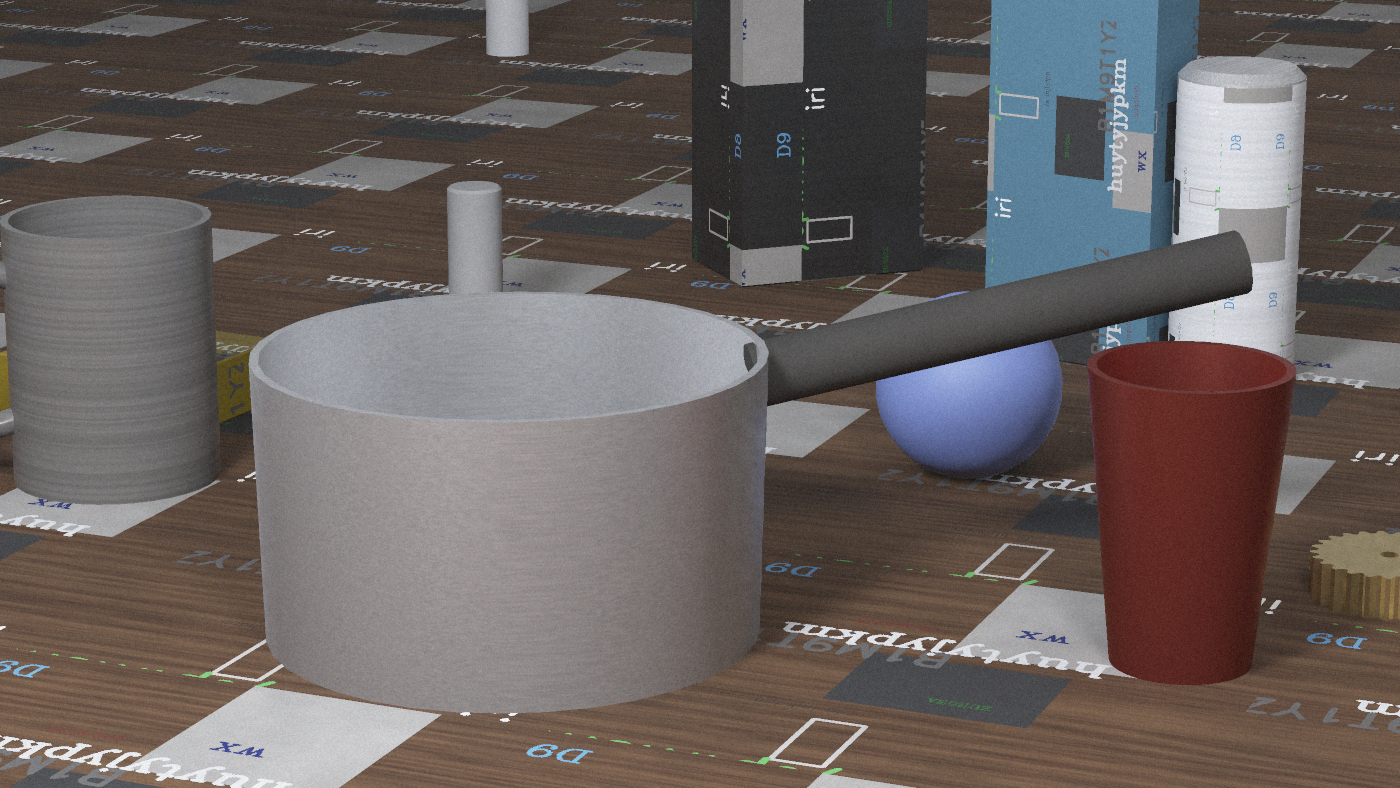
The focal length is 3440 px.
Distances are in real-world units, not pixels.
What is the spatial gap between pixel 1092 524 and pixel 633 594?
25.2 centimetres

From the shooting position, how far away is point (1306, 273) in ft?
5.42

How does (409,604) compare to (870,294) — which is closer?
(409,604)

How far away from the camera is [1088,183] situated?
57.55 inches

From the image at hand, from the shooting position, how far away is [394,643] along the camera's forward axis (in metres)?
1.07

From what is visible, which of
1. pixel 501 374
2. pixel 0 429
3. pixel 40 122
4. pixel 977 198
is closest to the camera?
pixel 501 374

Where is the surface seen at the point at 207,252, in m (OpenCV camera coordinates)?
(-0.185, -0.053, 1.294)

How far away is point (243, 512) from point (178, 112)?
82.0 cm

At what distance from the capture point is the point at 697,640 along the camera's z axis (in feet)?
3.59

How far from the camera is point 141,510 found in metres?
1.28

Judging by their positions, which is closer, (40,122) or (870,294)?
(870,294)

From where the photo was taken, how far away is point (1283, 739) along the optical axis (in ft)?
3.45

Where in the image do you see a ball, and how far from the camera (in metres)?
(974, 410), 1.280 metres

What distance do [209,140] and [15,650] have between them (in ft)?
2.87

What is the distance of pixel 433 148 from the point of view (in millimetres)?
1949

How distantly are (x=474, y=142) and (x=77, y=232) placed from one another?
0.65 metres

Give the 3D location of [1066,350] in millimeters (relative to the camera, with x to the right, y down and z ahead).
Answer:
(158, -19, 1486)

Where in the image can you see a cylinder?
(474,237)

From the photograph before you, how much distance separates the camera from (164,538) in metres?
1.25
